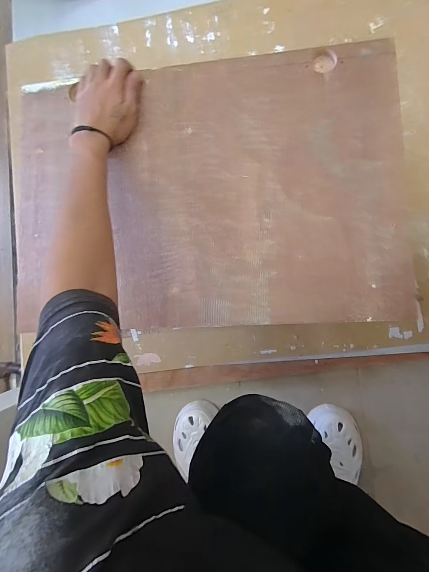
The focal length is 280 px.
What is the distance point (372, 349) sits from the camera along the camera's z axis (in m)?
0.542

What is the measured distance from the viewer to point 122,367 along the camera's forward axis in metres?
0.235

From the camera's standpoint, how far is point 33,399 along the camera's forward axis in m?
0.203

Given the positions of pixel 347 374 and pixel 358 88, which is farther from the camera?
pixel 347 374

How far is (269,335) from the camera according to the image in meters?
0.571

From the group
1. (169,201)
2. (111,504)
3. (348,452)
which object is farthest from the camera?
(348,452)

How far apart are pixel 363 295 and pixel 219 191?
0.239 meters

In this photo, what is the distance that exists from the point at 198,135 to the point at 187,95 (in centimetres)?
6.5

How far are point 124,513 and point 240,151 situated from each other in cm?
39.7

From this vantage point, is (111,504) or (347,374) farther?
(347,374)

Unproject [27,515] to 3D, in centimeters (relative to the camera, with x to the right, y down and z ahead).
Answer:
(-9.2, 11.3, 14.9)

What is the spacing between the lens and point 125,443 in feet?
0.649

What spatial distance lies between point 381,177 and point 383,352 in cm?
34.5

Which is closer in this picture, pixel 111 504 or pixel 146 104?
pixel 111 504

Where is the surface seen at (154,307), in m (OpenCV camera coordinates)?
(-0.082, 0.029, 0.398)

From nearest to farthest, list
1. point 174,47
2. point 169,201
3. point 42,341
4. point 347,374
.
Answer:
point 42,341
point 169,201
point 347,374
point 174,47

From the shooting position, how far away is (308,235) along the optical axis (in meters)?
0.373

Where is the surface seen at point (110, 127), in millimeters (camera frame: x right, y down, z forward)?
(-141, -215, 386)

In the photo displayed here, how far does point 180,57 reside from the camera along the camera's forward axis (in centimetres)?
62.5

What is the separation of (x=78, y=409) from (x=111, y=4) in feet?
3.182

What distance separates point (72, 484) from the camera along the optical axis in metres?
0.165

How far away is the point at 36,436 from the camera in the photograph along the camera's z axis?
0.183 metres

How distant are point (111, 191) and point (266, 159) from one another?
225 millimetres
